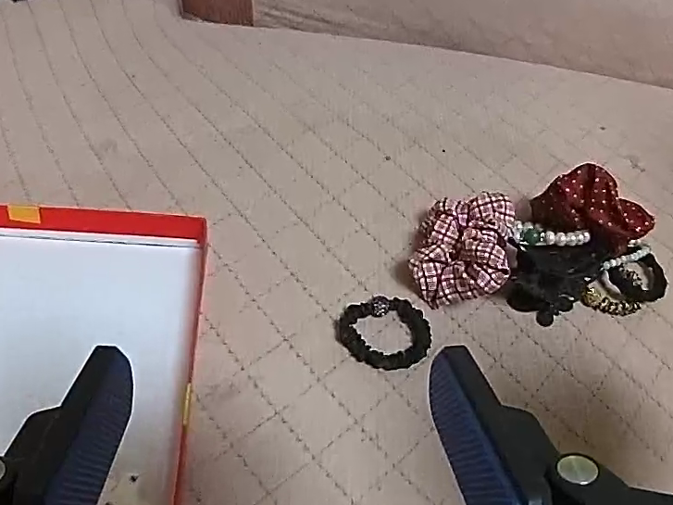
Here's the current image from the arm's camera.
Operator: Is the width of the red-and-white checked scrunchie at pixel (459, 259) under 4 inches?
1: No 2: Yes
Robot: 2
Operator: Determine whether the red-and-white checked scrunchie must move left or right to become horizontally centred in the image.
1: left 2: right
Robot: 1
